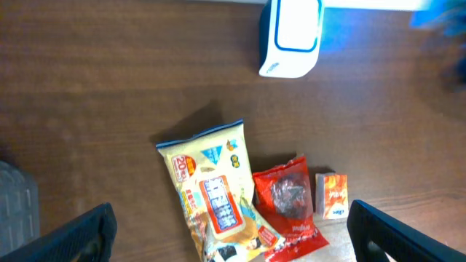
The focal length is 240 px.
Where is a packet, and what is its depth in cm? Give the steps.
Location: (234, 235)
Opposite edges: (183, 209), (253, 184)
Span in pixels = √((253 − 183)² + (209 − 184)²) = 74 px
Physical span ≈ 11.1 cm
Depth = focal length × physical span ÷ span in pixels = 240 × 11.1 ÷ 74 = 36.0 cm
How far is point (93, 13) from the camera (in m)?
0.37
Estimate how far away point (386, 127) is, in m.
0.49
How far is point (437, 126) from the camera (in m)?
0.52
